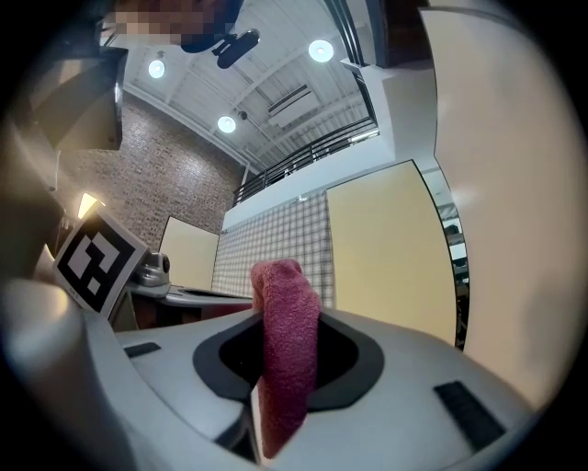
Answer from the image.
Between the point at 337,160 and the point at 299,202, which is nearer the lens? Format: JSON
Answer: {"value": "point at 299,202"}
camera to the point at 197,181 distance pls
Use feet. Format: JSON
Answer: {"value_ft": 8.7}
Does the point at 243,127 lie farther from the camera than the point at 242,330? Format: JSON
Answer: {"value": true}
